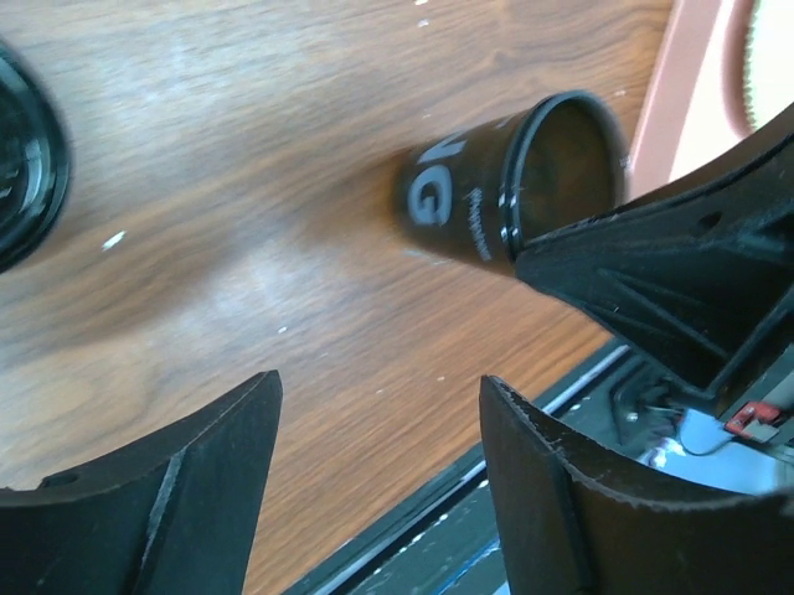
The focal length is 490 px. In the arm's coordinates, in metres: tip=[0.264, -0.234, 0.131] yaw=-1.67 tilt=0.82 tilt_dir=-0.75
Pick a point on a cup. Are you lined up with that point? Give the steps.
Cup: at (486, 189)
Going straight down, the gripper lands at: (258, 305)
Offset right in the image: about 0.071 m
Offset up in the image: about 0.057 m
Image right, in the arm's axes = (cos(yaw), sin(yaw)) = (cos(-1.67), sin(-1.67)) = (-0.099, -0.995)
Image up, in the arm's axes = (-sin(yaw), cos(yaw)) = (0.995, -0.099)
Move = offset right * image right + offset up * image up = 0.071 * (-0.099, -0.995) + 0.057 * (0.995, -0.099) = (0.050, -0.076) m
Goal = tip + move = (0.264, -0.234) + (0.050, -0.076) = (0.314, -0.310) m
Length of the move = sqrt(0.050^2 + (-0.076)^2) = 0.091 m
Lined up (within 0.02 m)? 0.091 >= 0.02, so no
